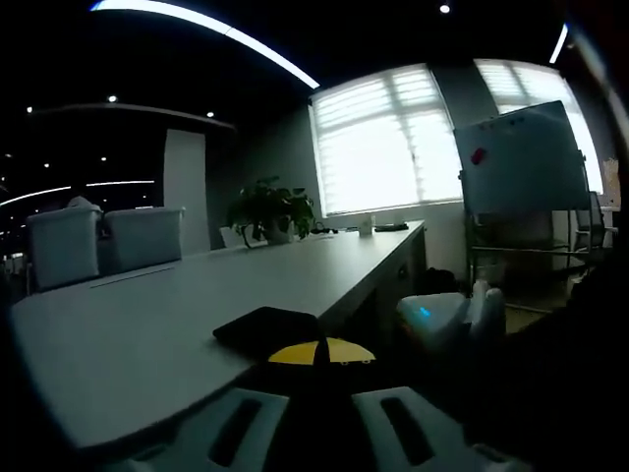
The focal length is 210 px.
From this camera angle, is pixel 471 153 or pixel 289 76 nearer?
pixel 471 153

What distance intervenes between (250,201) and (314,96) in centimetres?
243.8

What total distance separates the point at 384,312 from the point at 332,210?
2.29m

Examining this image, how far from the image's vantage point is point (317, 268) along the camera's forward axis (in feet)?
0.99

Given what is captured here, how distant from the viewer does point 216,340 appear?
0.366 ft

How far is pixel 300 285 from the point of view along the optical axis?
0.737 ft

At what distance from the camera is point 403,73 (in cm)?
181.9

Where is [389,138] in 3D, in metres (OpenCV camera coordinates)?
(0.776, -1.144, 2.062)

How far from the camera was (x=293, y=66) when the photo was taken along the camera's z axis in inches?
64.94

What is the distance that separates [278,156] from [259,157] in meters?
0.42

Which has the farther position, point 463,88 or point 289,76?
point 289,76

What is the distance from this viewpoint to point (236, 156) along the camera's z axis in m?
3.38

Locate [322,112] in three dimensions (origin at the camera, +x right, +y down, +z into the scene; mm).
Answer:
(27, -1736, 2472)

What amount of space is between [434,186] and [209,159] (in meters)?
4.26

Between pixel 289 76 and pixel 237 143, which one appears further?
pixel 237 143

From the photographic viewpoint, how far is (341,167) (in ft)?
7.94

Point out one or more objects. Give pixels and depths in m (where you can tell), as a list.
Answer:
- grey desk (147, 334)
- black fixture (263, 329): 0.121 m
- whiteboard (521, 162)
- potted plant (270, 208): 0.910 m

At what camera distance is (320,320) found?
13.8 cm
